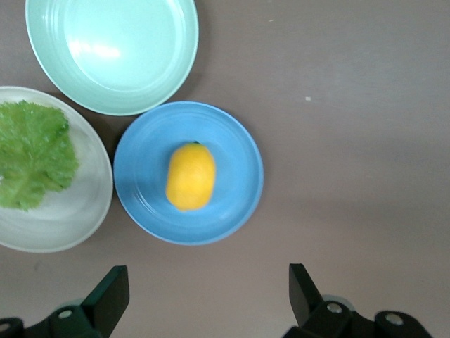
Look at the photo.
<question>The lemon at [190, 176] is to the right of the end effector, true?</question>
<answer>No</answer>
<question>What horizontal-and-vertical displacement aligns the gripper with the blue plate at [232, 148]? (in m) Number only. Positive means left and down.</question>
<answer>(-0.020, -0.065)</answer>
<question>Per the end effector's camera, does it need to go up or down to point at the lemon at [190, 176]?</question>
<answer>up</answer>
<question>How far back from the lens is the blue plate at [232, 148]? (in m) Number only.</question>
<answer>0.368</answer>
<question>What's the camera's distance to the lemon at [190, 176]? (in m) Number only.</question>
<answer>0.324</answer>
